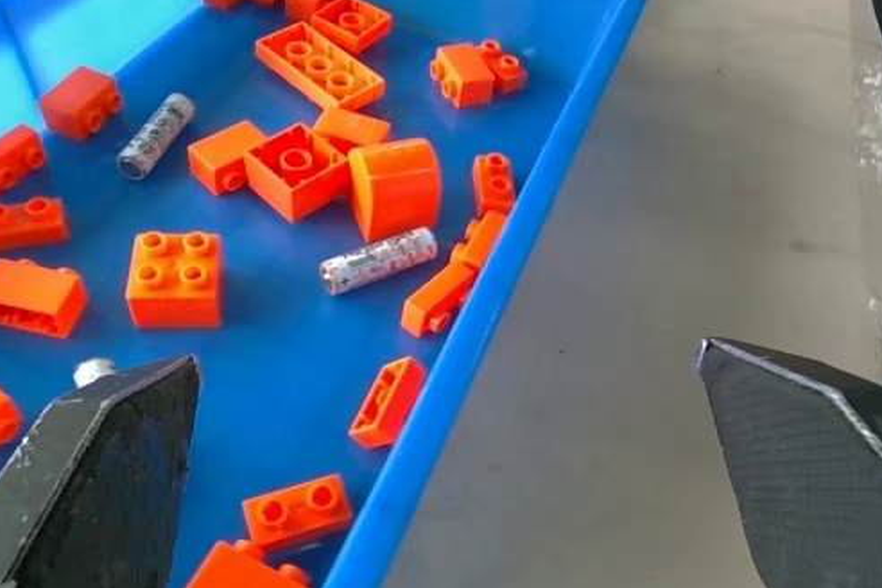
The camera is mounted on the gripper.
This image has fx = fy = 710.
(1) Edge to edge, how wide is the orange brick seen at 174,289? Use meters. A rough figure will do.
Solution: 0.03 m
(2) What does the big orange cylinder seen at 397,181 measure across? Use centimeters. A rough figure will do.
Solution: 4 cm
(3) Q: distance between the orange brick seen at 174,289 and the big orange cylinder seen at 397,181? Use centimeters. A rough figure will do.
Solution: 9 cm
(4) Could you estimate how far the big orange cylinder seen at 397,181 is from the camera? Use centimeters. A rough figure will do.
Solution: 27 cm
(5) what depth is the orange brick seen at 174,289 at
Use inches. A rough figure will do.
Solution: 10 in
